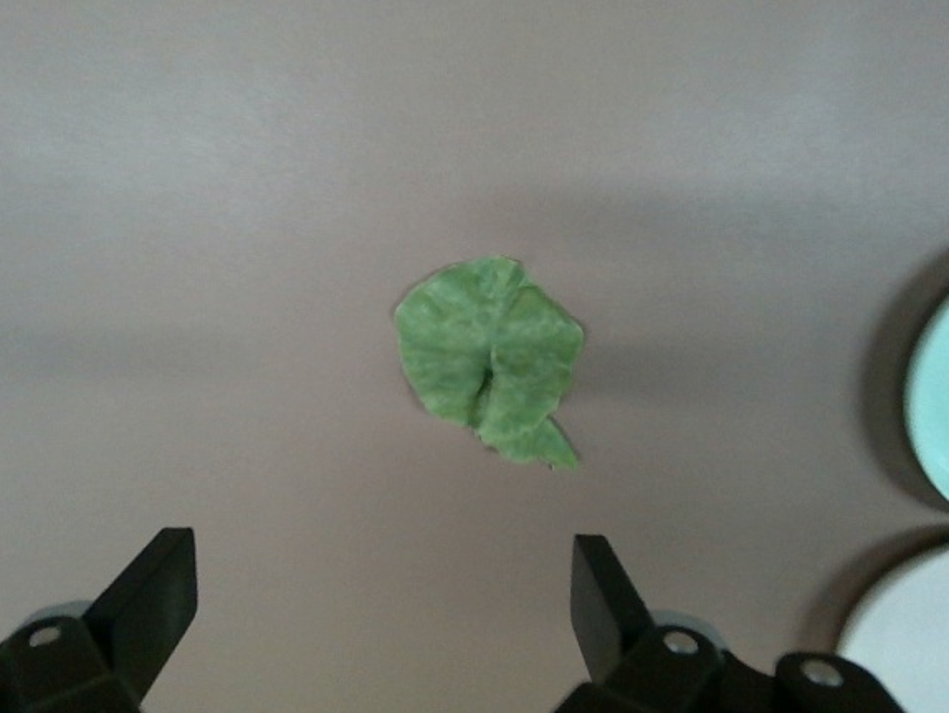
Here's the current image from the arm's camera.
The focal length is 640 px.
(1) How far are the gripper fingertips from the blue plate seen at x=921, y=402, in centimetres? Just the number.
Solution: 38.7
